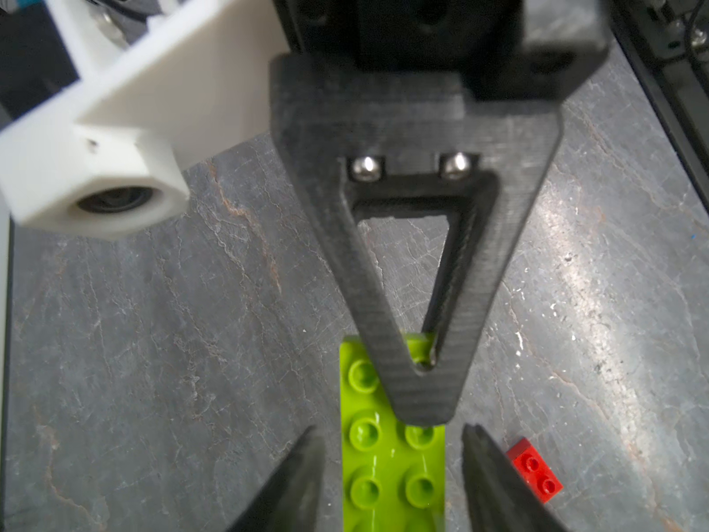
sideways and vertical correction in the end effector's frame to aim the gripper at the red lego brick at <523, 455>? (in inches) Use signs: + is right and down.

[3.8, 4.9]

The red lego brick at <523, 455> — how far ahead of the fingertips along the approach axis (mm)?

73

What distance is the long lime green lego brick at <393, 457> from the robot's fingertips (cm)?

0.9

